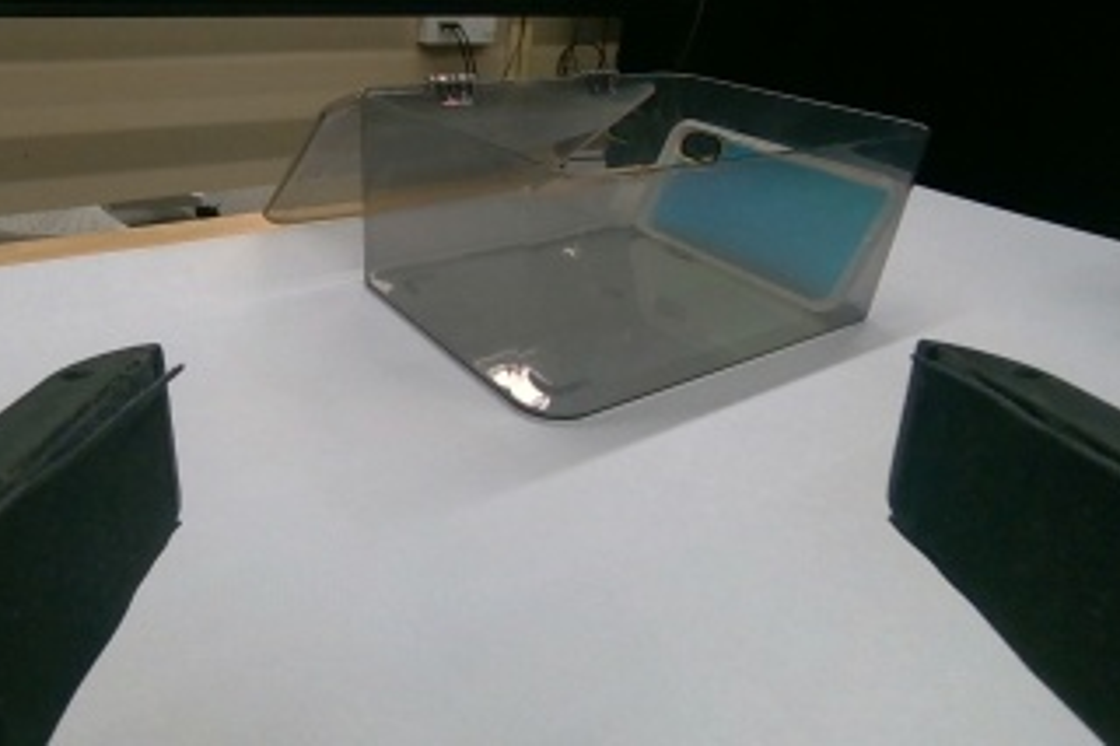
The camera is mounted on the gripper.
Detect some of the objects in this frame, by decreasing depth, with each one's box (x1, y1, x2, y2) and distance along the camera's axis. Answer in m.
white power outlet: [416, 18, 497, 46], 1.569 m
transparent gray plastic box: [322, 74, 928, 420], 0.258 m

